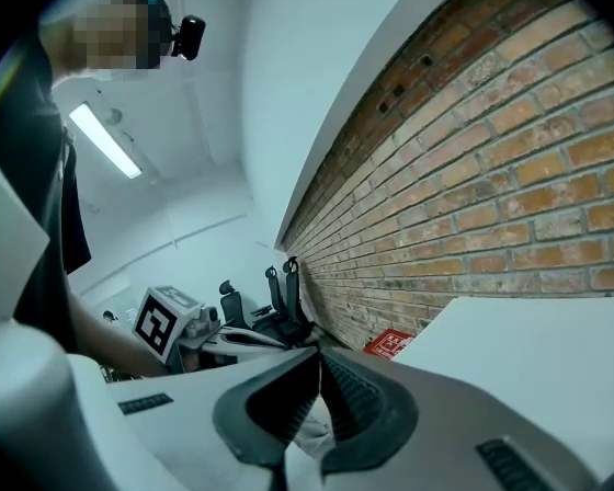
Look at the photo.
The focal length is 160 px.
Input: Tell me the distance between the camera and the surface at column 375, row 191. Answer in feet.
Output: 1.9
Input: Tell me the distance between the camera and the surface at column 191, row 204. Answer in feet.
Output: 7.7
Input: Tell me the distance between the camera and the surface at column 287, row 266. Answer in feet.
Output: 5.7
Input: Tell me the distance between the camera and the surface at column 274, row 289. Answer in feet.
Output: 7.2
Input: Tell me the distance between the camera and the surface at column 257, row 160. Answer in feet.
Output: 5.1
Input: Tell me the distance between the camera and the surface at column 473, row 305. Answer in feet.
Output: 0.9
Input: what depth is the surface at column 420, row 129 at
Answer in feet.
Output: 1.1
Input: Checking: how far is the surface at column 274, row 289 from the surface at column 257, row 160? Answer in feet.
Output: 5.2
